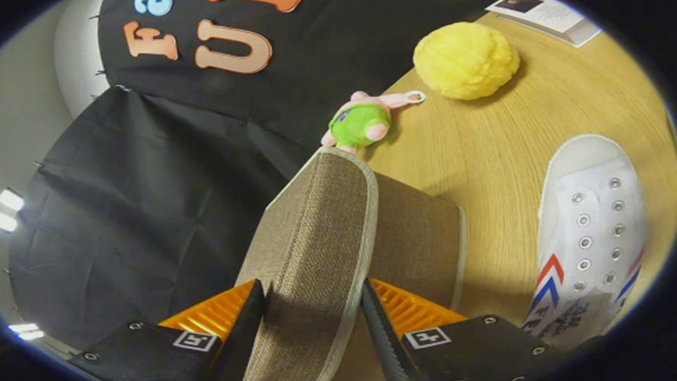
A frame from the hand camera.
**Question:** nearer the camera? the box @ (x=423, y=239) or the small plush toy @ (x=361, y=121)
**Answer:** The box.

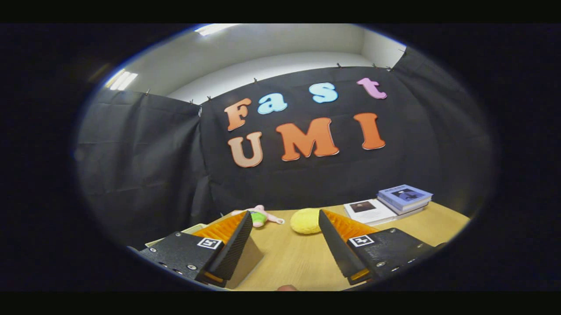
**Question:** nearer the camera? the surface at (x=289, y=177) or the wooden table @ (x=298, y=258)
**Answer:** The wooden table @ (x=298, y=258).

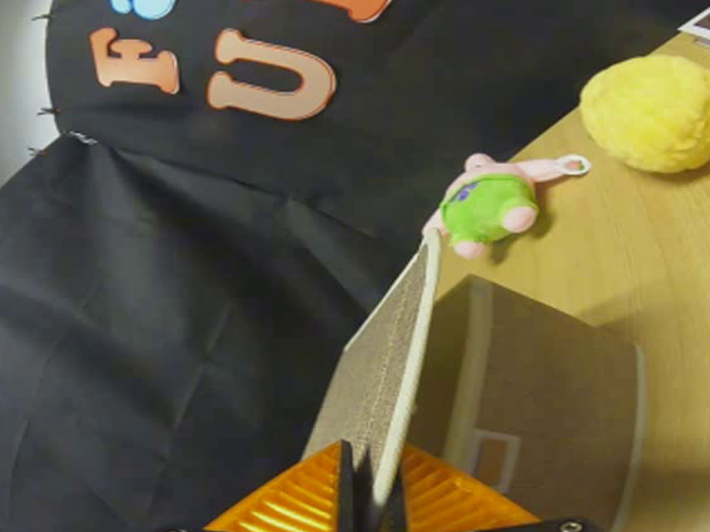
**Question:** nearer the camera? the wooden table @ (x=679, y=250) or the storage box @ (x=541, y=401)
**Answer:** The storage box.

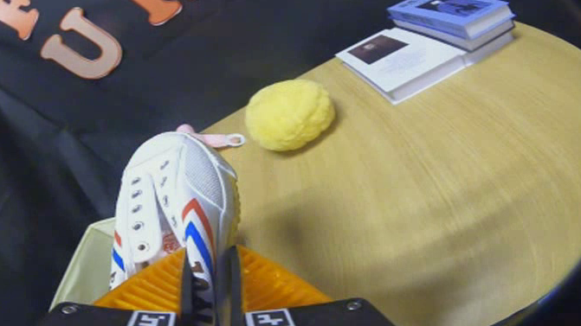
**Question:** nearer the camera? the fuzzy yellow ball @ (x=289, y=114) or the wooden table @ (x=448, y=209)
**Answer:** The wooden table.

